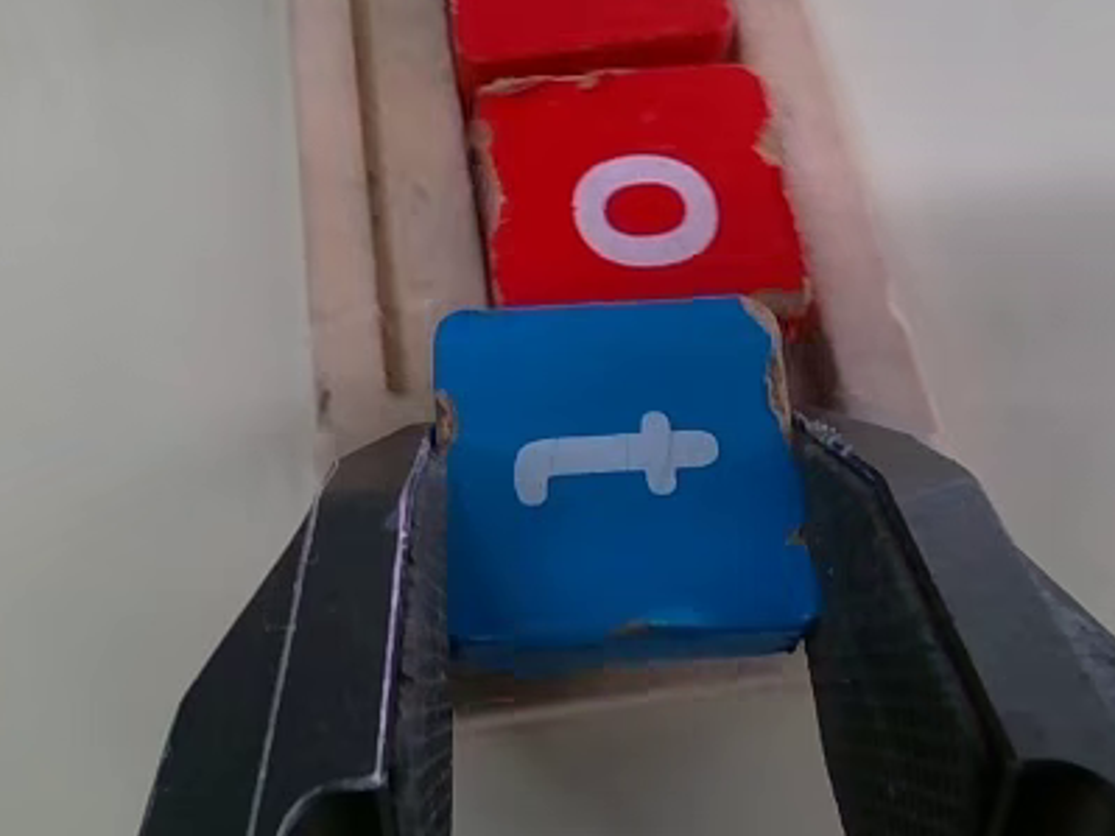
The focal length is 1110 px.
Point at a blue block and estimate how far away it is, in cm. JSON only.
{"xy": [621, 479], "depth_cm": 9.3}
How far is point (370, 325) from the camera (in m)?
0.12
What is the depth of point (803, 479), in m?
0.09
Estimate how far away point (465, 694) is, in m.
0.10
